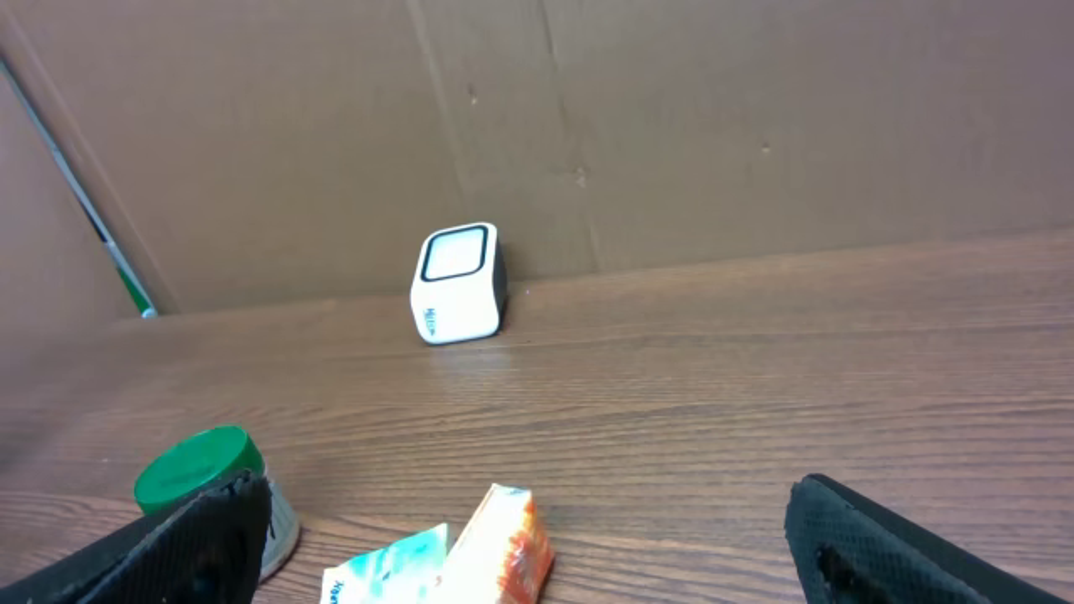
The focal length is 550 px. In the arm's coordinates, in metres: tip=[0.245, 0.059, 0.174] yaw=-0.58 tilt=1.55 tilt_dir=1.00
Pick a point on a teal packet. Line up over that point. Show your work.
Teal packet: pixel (390, 576)
Spot straight below the gripper: below the image
Gap right in the image ≈ -0.112 m
Gap up in the image ≈ 0.119 m
Image right, in the arm's axes = (cos(yaw), sin(yaw)) = (cos(-0.58), sin(-0.58)) = (0.836, -0.548)
Image up, in the arm's axes = (-sin(yaw), cos(yaw)) = (0.548, 0.836)
Move = gap right * image right + gap up * image up = -0.112 * (0.836, -0.548) + 0.119 * (0.548, 0.836) = (-0.028, 0.161) m
New position = tip + move = (0.245, 0.059) + (-0.028, 0.161) = (0.217, 0.220) m
Distance to move = sqrt((-0.028)^2 + 0.161^2) = 0.163 m
Lined up before the move (within 0.02 m)? 0.163 >= 0.02, so no
